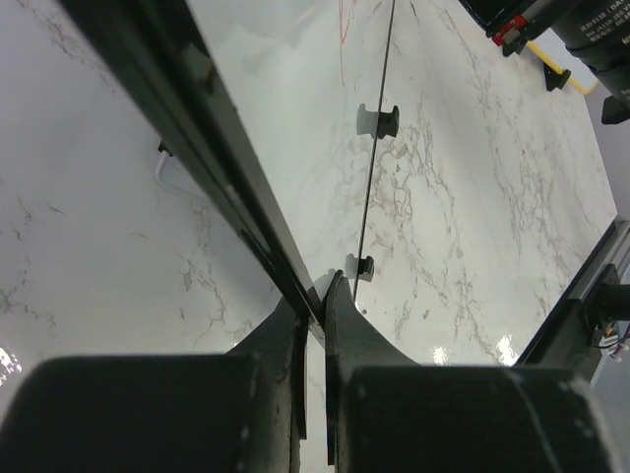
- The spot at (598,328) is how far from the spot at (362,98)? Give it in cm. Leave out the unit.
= 57.3
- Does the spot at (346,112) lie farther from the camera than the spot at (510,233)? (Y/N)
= N
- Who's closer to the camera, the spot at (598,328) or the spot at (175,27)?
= spot at (175,27)
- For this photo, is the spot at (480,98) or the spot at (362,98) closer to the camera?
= spot at (362,98)
